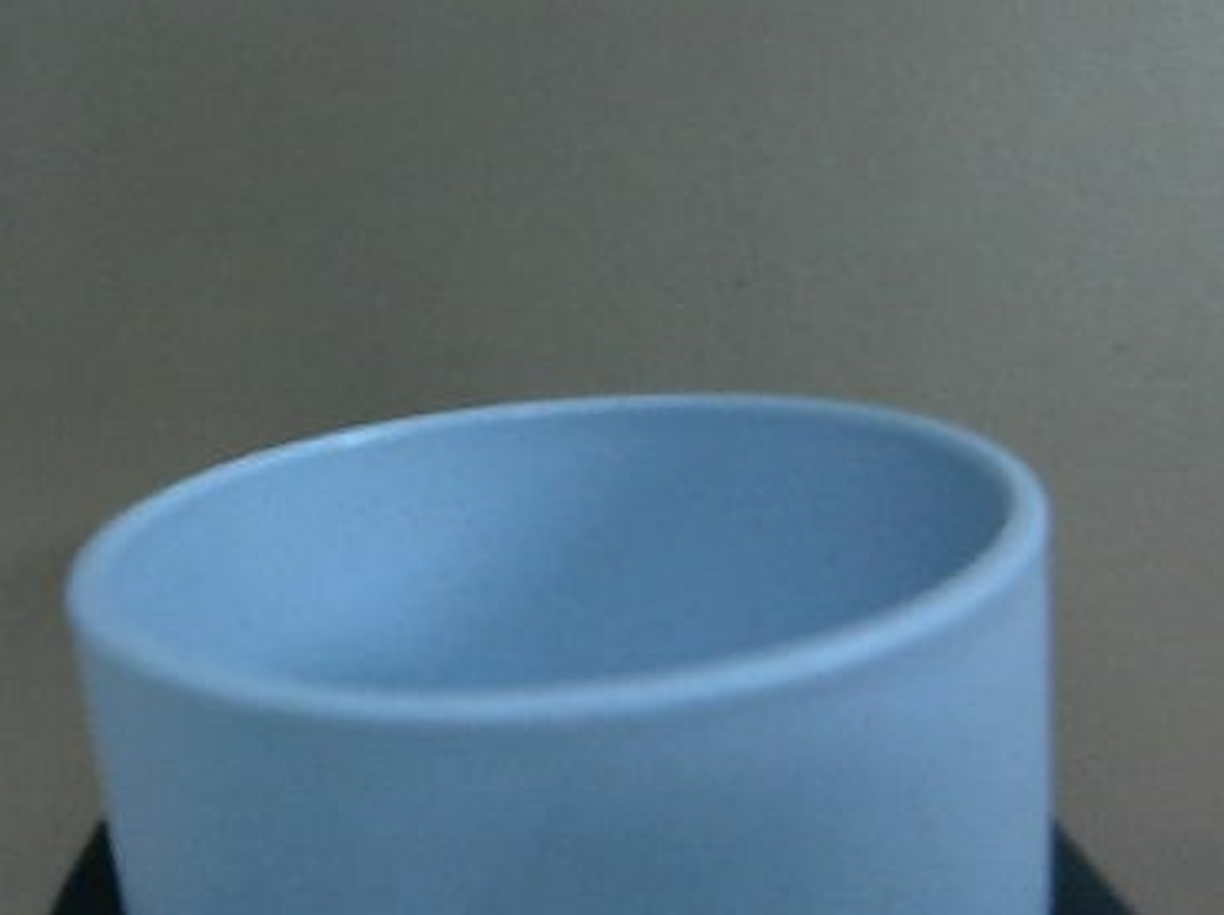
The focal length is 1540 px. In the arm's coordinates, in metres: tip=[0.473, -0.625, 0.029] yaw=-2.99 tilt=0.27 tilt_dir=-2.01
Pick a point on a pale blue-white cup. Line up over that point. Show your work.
Pale blue-white cup: pixel (572, 754)
Spot straight below the gripper: (566, 867)
Error right in the image: about -0.008 m
Error up in the image: about 0.018 m
Image right, in the arm's axes = (cos(yaw), sin(yaw)) = (cos(-2.99), sin(-2.99)) = (-0.989, -0.151)
Image up, in the arm's axes = (-sin(yaw), cos(yaw)) = (0.151, -0.989)
Move = error right * image right + error up * image up = -0.008 * (-0.989, -0.151) + 0.018 * (0.151, -0.989) = (0.011, -0.017) m
New position = tip + move = (0.473, -0.625) + (0.011, -0.017) = (0.484, -0.642) m
Distance to move = sqrt(0.011^2 + (-0.017)^2) = 0.02025 m
Lined up before the move (within 0.02 m)? 0.02025 >= 0.02, so no
